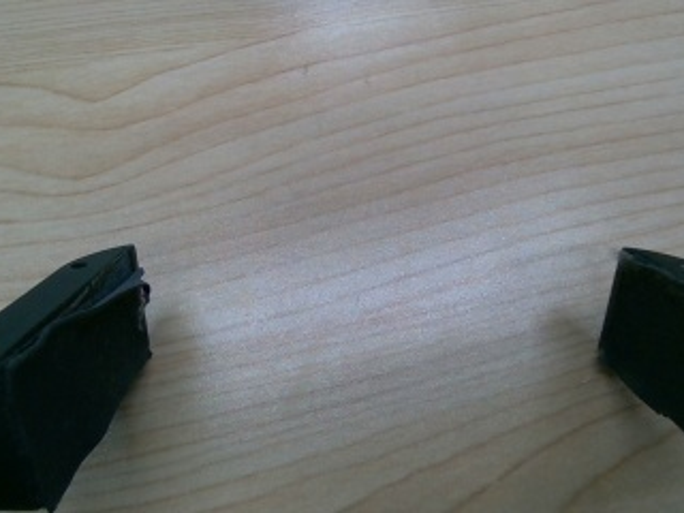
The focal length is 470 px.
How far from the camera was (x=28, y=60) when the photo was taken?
0.128 m

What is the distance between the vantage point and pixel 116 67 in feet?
0.420

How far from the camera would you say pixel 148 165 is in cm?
11.6

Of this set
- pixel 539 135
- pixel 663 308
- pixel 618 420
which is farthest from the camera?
pixel 539 135

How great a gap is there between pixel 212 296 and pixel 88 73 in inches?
3.03

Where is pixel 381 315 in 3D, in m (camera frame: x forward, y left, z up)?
(0.103, -0.009, -0.013)

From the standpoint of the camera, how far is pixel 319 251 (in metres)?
0.108

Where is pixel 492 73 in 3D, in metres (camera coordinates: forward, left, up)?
(0.130, -0.042, 0.051)

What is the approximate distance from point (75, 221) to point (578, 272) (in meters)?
0.119

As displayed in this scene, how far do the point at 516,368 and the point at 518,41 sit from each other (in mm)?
94

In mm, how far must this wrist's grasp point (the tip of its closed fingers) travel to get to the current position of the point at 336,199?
17

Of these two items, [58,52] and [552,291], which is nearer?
[552,291]

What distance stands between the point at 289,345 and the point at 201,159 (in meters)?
0.053

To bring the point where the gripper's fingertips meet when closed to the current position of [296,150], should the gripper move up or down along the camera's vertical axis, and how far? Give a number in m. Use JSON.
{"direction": "up", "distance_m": 0.029}

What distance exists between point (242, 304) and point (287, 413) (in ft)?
0.084

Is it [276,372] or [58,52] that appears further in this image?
[58,52]

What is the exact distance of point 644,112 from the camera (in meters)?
0.126

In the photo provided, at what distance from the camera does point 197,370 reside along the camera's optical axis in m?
0.097

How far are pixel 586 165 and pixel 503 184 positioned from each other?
2.3 centimetres

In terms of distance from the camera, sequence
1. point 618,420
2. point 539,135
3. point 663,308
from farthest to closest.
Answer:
point 539,135, point 618,420, point 663,308

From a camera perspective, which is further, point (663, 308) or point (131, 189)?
point (131, 189)

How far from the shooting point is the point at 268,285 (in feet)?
0.343

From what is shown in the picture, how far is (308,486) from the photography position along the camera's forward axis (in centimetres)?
8.9

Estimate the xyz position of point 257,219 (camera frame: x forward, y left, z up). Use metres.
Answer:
(0.111, 0.020, 0.009)

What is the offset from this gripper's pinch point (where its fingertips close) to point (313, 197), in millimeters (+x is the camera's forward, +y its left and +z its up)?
(2, 13, 16)

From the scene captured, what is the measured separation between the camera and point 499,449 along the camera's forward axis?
0.303 feet

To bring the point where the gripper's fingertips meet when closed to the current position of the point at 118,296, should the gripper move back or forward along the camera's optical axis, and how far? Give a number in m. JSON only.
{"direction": "back", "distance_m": 0.038}
